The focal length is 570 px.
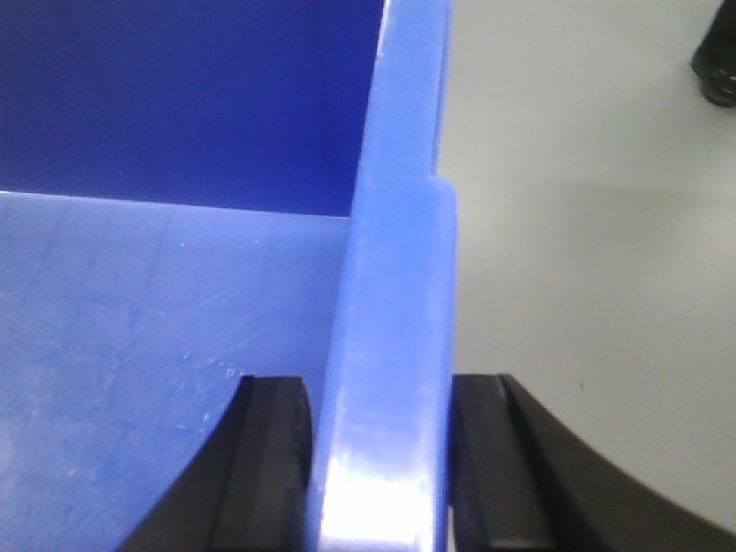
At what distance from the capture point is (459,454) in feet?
0.31

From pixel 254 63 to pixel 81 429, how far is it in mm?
186

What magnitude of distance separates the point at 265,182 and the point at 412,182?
0.19 metres

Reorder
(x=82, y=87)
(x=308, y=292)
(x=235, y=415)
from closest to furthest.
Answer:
(x=235, y=415) < (x=82, y=87) < (x=308, y=292)

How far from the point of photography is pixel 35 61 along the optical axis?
0.24m

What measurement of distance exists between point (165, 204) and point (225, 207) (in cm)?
3.6

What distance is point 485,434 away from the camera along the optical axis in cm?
9.5

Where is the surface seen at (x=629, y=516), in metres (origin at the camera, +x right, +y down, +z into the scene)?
(0.031, 0.030, 0.068)

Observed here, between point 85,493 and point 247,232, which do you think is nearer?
point 85,493

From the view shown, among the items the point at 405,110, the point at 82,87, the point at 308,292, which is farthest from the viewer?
the point at 308,292

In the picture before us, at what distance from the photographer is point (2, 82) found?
9.01 inches

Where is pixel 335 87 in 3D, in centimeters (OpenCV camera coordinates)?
(-1.4, -7.1, 23.4)

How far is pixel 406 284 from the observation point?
109 mm

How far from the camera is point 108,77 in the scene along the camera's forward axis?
242 millimetres

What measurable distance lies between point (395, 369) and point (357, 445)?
14 mm

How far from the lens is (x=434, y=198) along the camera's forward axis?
11.8cm

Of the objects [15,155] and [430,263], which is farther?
[15,155]

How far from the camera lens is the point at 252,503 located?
0.08m

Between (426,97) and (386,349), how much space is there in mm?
60

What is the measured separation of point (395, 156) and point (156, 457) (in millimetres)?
207

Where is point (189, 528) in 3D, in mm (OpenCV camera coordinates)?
(-23, 34, 73)

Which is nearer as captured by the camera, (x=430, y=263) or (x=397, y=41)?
(x=430, y=263)

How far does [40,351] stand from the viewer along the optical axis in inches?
11.48
